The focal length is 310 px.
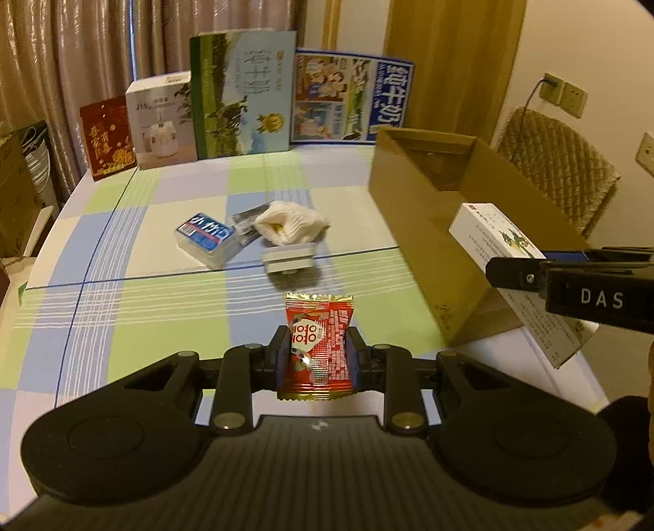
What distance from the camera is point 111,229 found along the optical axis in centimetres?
42.6

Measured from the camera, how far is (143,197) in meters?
0.493

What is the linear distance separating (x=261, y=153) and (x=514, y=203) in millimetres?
517

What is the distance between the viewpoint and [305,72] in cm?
56.3

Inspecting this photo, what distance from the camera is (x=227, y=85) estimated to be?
50.3 centimetres

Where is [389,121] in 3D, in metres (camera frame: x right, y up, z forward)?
(0.170, 0.338, 0.677)

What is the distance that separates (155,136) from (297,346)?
572 mm

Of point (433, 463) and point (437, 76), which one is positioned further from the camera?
point (437, 76)

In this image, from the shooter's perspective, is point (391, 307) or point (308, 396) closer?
point (308, 396)

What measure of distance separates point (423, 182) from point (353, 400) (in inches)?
10.25

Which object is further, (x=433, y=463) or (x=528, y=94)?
(x=528, y=94)

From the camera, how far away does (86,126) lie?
17.27 inches

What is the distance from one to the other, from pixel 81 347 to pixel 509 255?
43.4cm

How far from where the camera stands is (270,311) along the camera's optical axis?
35.4cm

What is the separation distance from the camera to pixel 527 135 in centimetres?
72.5

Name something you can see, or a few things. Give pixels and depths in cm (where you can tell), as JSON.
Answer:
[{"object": "checked tabletop", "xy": [135, 311], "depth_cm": 32.8}, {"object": "curtains", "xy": [82, 53]}, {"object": "dark foil packet", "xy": [245, 221], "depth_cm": 42.7}, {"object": "blue label", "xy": [207, 241], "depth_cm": 38.0}, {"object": "woven chair", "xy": [552, 163], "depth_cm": 66.1}, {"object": "white appliance box", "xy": [160, 121], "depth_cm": 50.4}]

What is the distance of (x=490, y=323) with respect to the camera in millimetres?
310

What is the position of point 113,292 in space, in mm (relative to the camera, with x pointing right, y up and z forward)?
(-276, -44, 341)
